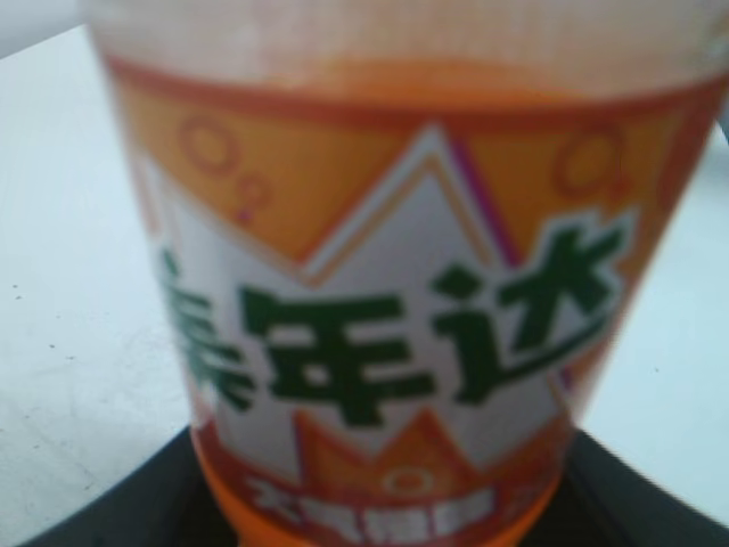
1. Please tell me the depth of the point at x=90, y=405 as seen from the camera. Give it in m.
About 0.217 meters.
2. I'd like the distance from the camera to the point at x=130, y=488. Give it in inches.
About 3.1 inches.
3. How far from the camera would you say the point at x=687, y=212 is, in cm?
About 33.3 centimeters.
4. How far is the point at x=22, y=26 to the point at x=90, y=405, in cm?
About 48.0 centimeters.
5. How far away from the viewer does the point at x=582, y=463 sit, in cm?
About 8.4 centimeters.
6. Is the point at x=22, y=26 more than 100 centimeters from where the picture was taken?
No.
